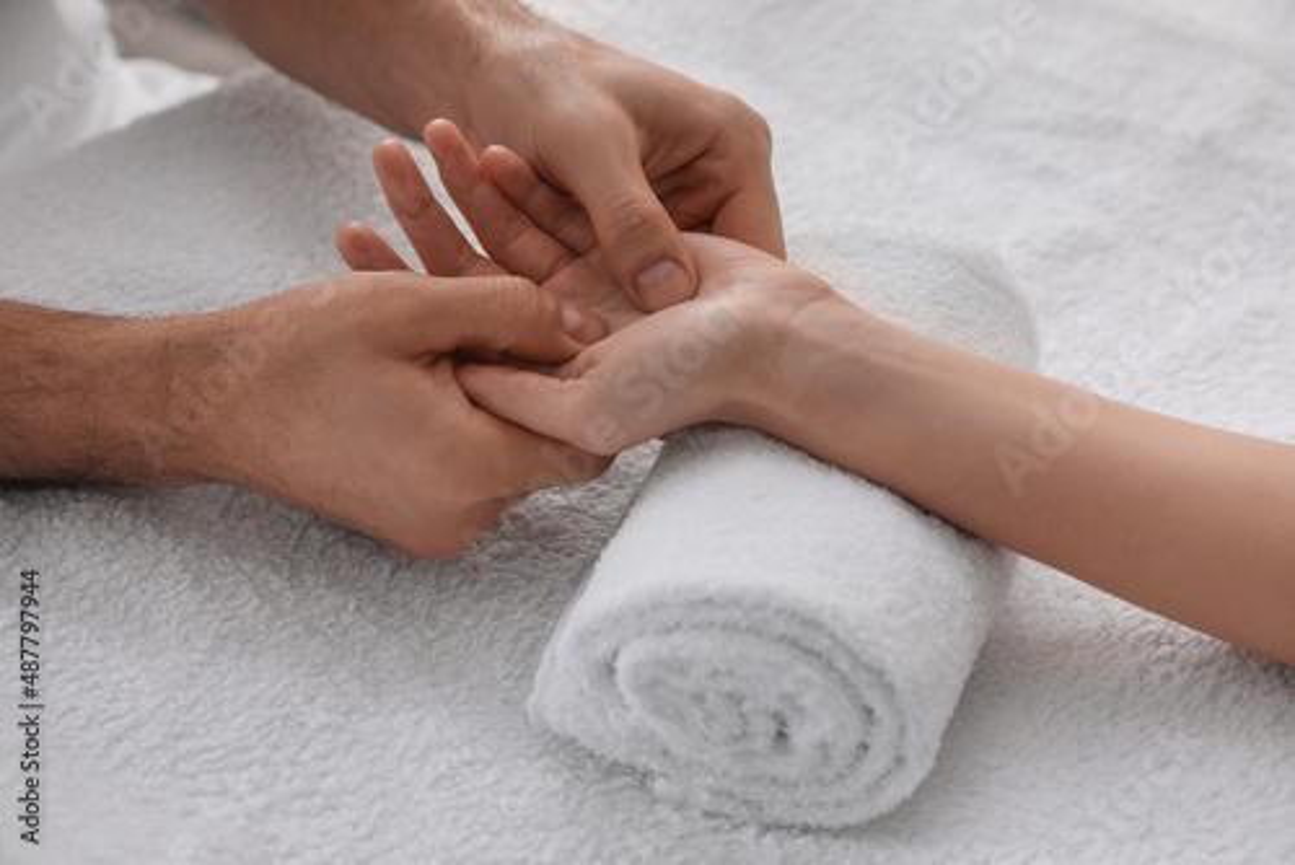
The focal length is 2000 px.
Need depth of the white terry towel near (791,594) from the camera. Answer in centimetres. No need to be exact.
69 cm
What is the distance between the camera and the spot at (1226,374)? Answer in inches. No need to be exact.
36 in
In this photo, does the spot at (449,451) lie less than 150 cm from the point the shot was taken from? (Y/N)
Y
